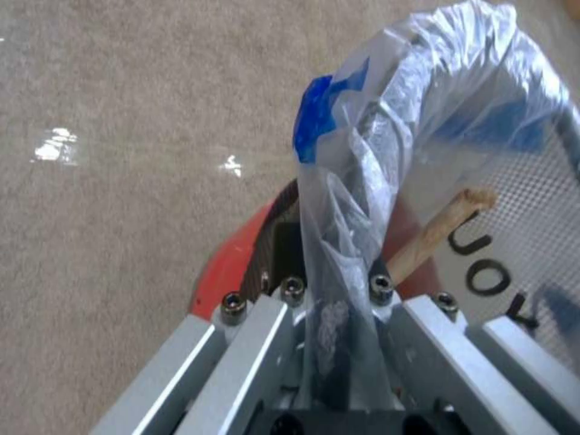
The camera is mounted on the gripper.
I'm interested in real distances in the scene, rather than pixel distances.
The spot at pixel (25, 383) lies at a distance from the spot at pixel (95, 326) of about 7.4cm.
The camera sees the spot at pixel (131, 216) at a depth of 41.9cm.
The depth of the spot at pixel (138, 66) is 49.1cm.
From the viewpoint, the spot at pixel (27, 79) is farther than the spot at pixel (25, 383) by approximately 9.3cm.
